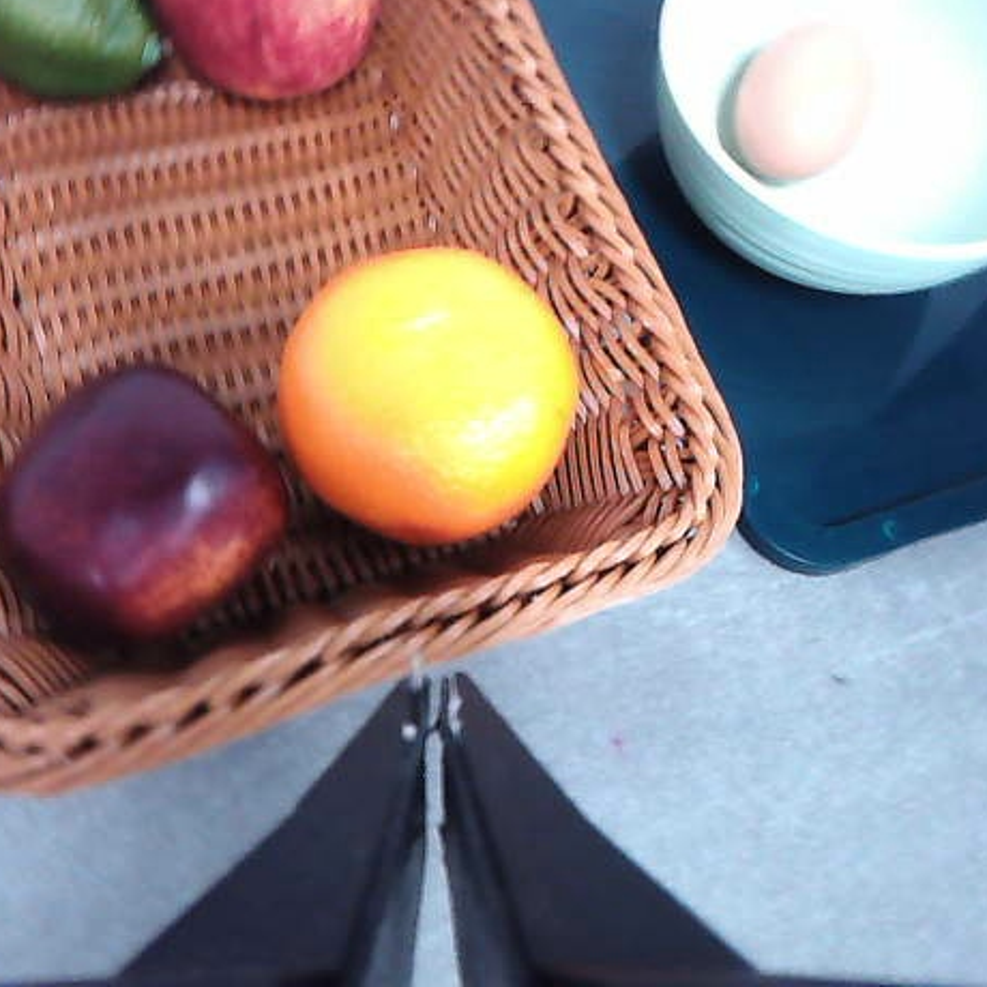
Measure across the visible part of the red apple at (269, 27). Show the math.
Physical size ≈ 6.2 cm
Endpoints: (166, 27), (372, 27)
Size in pixels = 372 - 166 = 206 px
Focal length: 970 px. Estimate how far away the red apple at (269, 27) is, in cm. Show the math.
Depth = focal length · physical size / size in pixels = 970 · 6.2 / 206 = 29.2 cm
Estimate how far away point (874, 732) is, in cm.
27.9
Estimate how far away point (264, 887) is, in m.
0.08
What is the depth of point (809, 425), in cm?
31.2
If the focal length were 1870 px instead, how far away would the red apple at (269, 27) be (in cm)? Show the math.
Depth = focal length · physical size / size in pixels = 1870 · 6.2 / 206 = 56.3 cm
